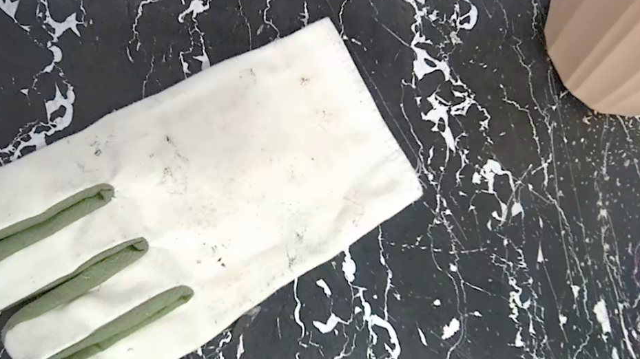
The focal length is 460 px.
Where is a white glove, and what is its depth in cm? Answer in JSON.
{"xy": [184, 206], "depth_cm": 26.8}
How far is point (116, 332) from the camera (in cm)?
24.7
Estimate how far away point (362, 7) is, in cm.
32.6
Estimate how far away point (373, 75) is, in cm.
31.7
